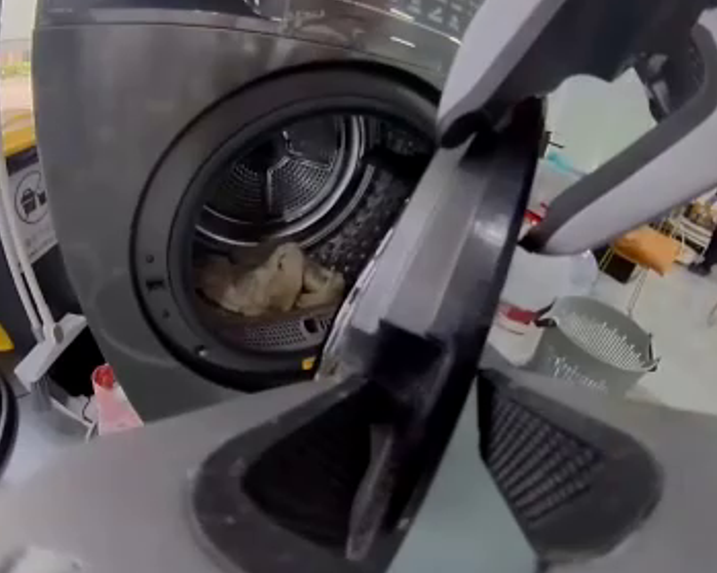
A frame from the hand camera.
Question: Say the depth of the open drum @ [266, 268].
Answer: approx. 25 in

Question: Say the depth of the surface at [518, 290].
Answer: approx. 33 in

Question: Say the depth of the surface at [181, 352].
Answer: approx. 14 in

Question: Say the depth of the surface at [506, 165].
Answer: approx. 4 in

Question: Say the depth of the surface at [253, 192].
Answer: approx. 29 in

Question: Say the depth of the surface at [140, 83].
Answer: approx. 7 in

